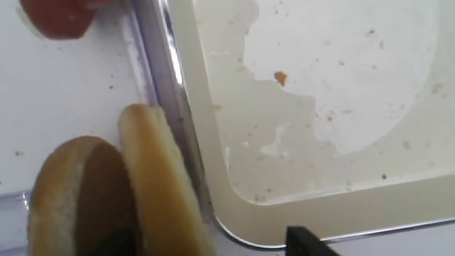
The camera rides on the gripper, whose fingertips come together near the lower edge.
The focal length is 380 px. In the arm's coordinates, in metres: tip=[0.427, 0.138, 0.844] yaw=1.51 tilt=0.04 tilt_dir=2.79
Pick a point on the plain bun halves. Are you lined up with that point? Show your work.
Plain bun halves: pixel (169, 240)
Where the gripper would land: (211, 255)
Error right in the picture ≈ -0.010 m
Error up in the picture ≈ 0.018 m
Picture right, in the arm's axes = (cos(yaw), sin(yaw)) = (cos(1.51), sin(1.51)) = (0.061, 0.998)
Picture up, in the arm's axes = (-sin(yaw), cos(yaw)) = (-0.998, 0.061)
Move = error right · picture right + error up · picture up = -0.010 · (0.061, 0.998) + 0.018 · (-0.998, 0.061) = (-0.019, -0.009) m
Target = tip + move = (0.427, 0.138) + (-0.019, -0.009) = (0.408, 0.129) m
Length of the move = √((-0.019)² + (-0.009)²) = 0.021 m
Lined up (within 0.02 m)? 0.021 ≥ 0.02, so no
